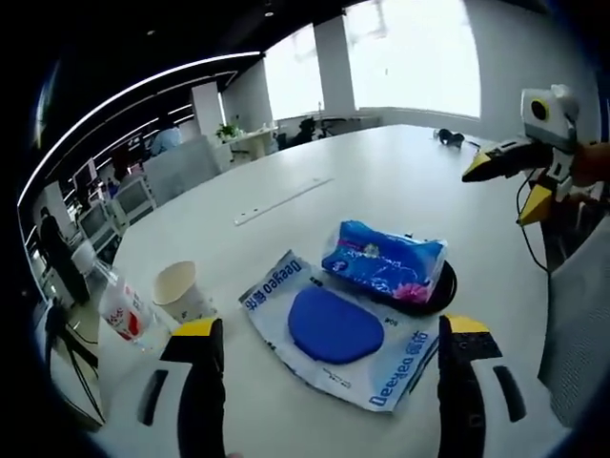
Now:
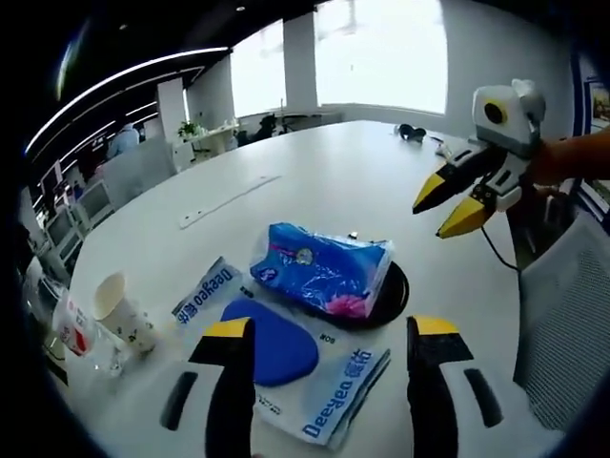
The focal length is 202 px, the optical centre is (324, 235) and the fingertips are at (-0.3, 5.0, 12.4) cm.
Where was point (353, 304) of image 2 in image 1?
[417, 290]
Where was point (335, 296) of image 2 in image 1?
[401, 284]
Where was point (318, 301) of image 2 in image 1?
[386, 288]
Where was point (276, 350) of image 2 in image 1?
[346, 332]
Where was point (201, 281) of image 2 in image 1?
[271, 271]
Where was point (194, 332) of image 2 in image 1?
[263, 318]
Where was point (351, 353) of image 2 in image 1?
[411, 334]
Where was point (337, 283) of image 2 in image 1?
[402, 274]
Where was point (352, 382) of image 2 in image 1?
[412, 358]
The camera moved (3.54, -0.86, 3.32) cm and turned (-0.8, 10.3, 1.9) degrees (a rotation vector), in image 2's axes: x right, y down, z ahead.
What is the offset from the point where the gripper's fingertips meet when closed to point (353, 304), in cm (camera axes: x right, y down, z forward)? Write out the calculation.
In image 1: (417, 290)
Lens distortion: too large to triangulate
Depth ≈ 16.3 cm
Right of the camera ≈ 2.4 cm
Down from the camera ≈ 5.9 cm
From the fingertips = (right, down, depth) - fingertips = (2.4, 5.9, 16.3) - (-0.3, 5.0, 12.4) = (2.7, 0.9, 3.9) cm
Is that point where the fingertips would close? no
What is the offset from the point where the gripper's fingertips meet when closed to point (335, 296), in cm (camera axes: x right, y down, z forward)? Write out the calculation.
In image 1: (401, 284)
Lens distortion: too large to triangulate
Depth ≈ 17.6 cm
Right of the camera ≈ 1.0 cm
Down from the camera ≈ 5.5 cm
From the fingertips = (right, down, depth) - fingertips = (1.0, 5.5, 17.6) - (-0.3, 5.0, 12.4) = (1.3, 0.5, 5.2) cm
Is that point where the fingertips would close? no
